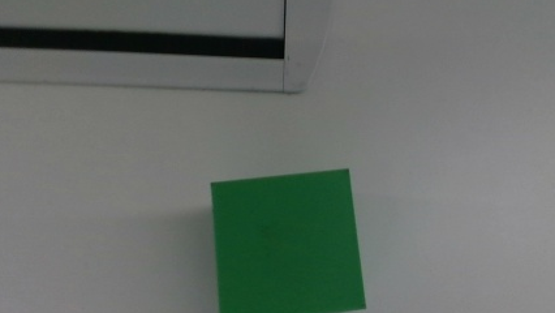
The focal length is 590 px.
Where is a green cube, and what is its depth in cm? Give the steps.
Position in the image: (283, 215)
Endpoints: (217, 255), (356, 240)
Apparent size = sqrt((356 - 217)**2 + (255 - 240)**2) = 140 px
Actual size ~ 5.0 cm
Depth = focal length * actual size / apparent size = 590 * 5.0 / 140 = 21.1 cm
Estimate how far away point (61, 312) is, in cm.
25.0
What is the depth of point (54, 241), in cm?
25.5
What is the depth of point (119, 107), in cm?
26.6
